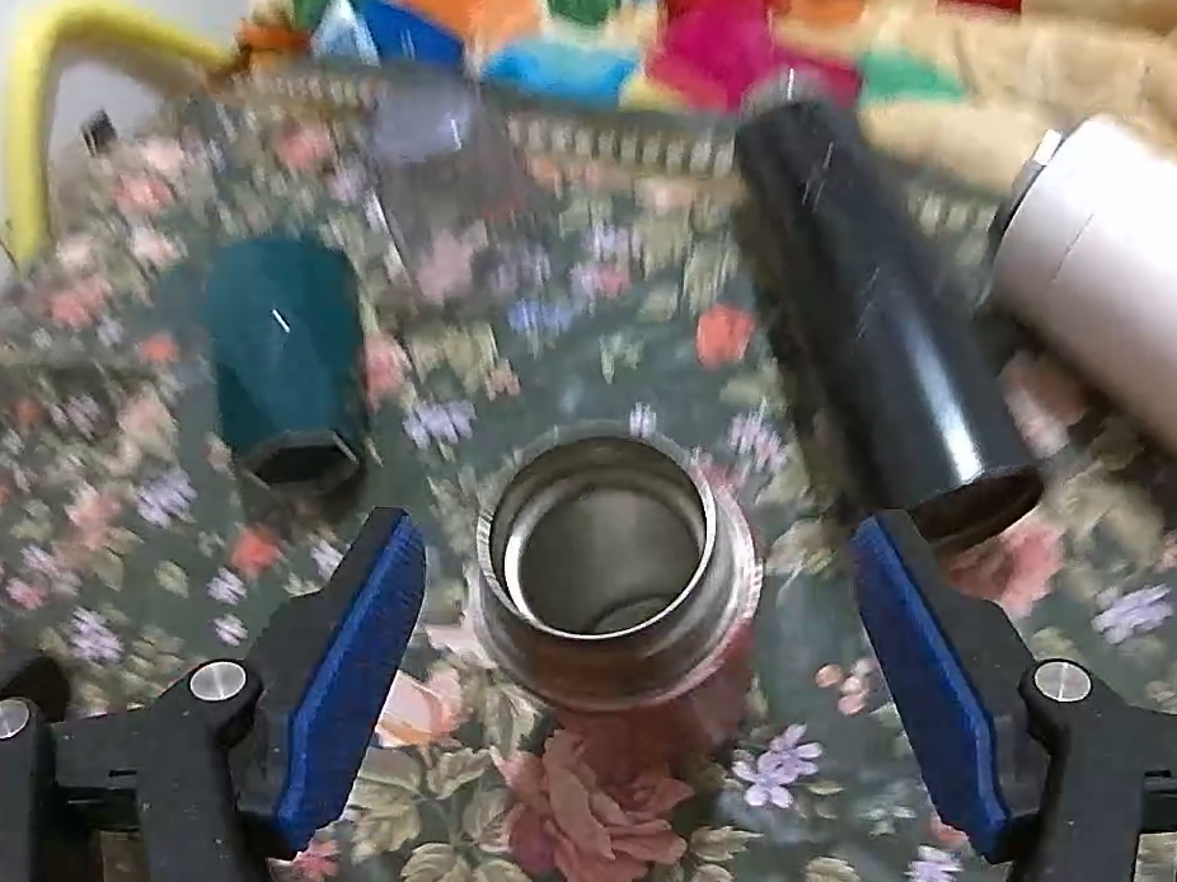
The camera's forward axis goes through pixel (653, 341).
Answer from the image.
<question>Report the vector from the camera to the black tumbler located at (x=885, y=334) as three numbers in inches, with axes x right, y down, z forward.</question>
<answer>(3.1, 0.1, 9.4)</answer>
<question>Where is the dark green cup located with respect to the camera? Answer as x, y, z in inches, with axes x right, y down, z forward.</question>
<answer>(-5.3, -0.5, 11.0)</answer>
